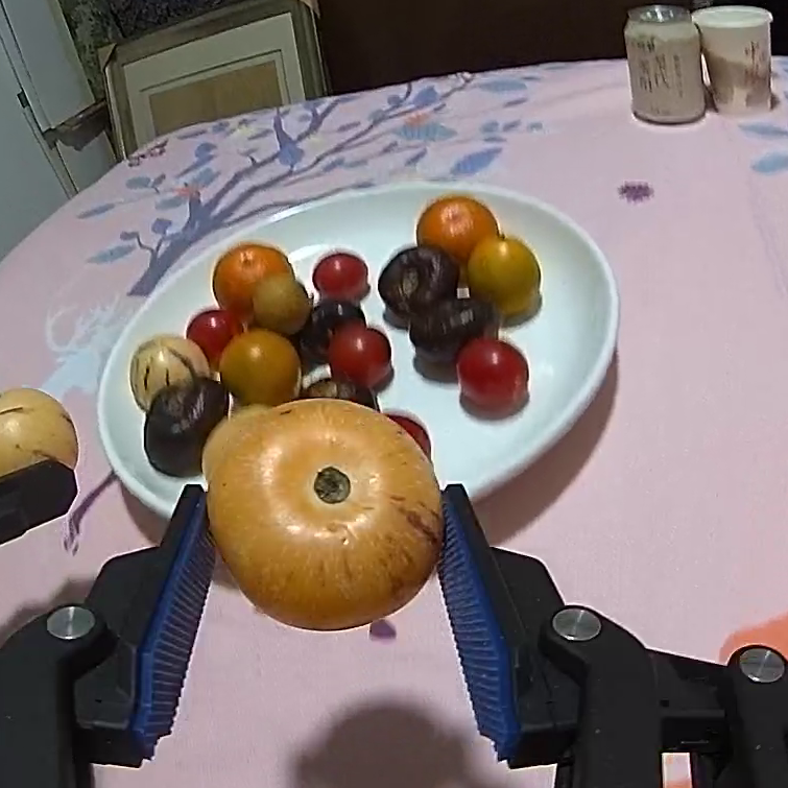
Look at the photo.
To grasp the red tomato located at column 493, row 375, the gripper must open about 3.0 cm.
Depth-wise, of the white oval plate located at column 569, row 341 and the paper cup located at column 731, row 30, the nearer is the white oval plate.
